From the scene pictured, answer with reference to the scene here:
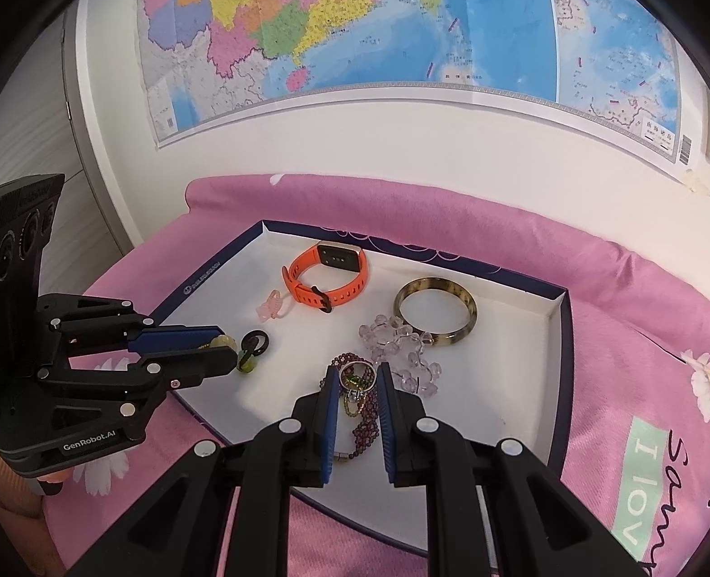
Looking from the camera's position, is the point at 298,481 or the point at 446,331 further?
the point at 446,331

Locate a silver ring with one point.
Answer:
(350, 366)

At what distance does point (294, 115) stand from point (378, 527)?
0.402 meters

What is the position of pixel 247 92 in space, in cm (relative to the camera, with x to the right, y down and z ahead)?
(-15.3, -28.3, 30.1)

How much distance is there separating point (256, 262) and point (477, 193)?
238 mm

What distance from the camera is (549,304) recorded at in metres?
0.174

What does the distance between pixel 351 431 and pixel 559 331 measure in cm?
15.4

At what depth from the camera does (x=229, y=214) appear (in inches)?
15.76

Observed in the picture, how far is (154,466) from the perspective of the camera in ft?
0.399

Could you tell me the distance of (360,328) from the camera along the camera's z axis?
0.625 ft

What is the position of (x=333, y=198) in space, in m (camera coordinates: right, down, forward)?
(-0.026, -0.109, 0.322)

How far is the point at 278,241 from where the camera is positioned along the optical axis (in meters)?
0.287

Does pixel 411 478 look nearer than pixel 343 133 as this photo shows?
Yes

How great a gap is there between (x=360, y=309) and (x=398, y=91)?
21.6 cm

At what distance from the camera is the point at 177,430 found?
0.144m

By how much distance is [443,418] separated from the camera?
139mm

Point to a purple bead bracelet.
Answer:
[366,420]

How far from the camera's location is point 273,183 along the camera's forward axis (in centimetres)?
36.1

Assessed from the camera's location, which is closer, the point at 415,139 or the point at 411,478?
the point at 411,478

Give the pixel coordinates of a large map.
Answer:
[400,48]
